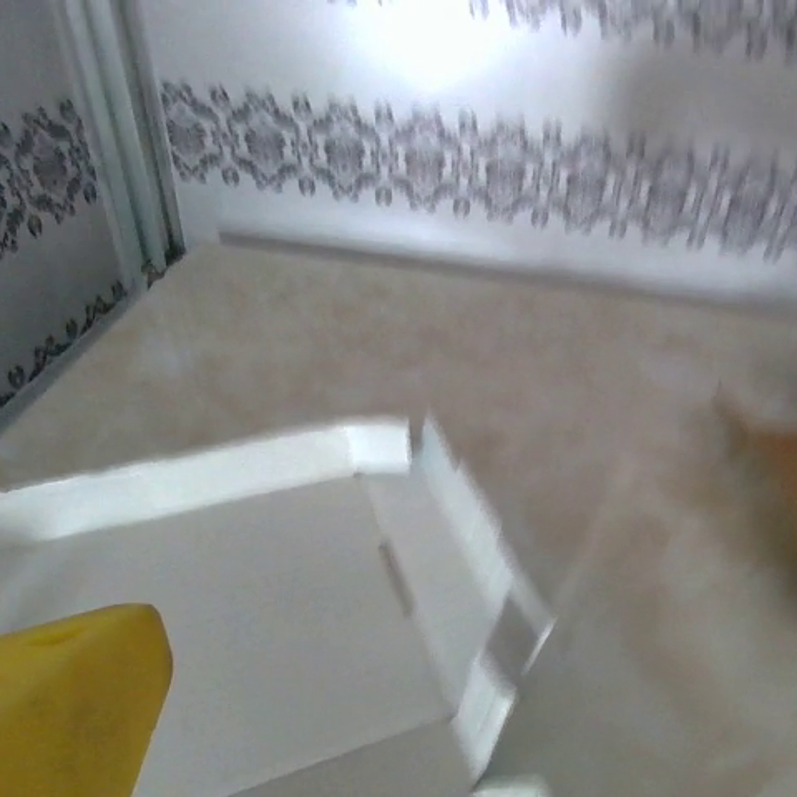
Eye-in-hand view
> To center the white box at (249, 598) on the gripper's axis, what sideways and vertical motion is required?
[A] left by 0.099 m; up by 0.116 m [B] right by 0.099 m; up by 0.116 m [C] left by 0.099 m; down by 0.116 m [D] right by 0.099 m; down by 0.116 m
C
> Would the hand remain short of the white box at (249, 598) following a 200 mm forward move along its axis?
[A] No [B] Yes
A
